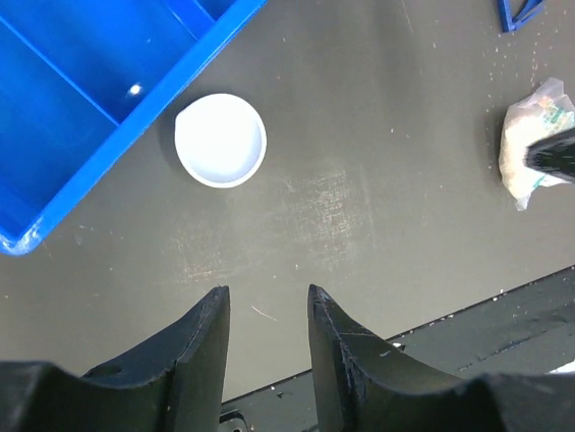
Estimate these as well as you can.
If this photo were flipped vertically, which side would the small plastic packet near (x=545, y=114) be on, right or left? Right
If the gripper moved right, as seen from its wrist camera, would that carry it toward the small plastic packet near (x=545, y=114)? Yes
